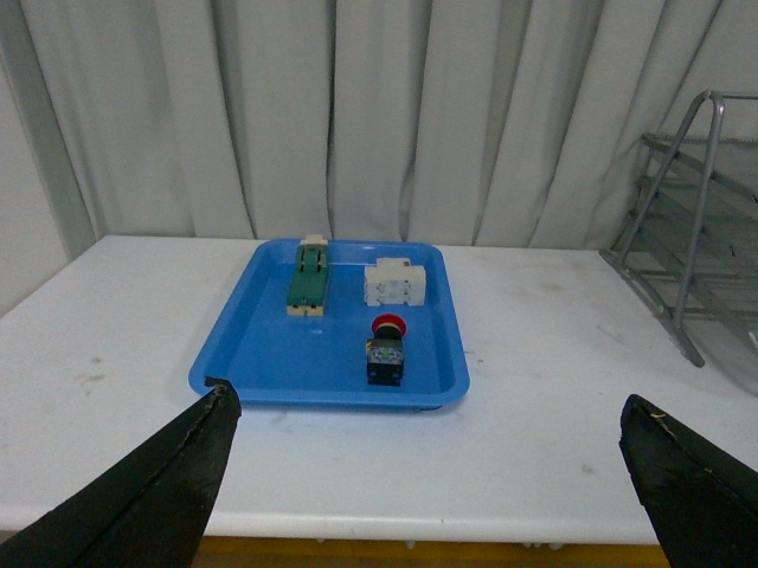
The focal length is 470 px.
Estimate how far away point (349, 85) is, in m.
0.606
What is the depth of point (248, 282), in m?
0.586
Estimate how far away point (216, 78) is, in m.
0.609
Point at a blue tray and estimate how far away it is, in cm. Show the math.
Pixel: (274, 354)
Edge pixels: (218, 318), (457, 328)
Size in the image = √((457 − 218)² + (328 − 318)²) = 239 px
Actual size ≈ 26.1 cm
Depth = focal length × actual size ÷ size in the image = 470 × 26.1 ÷ 239 = 51.3 cm
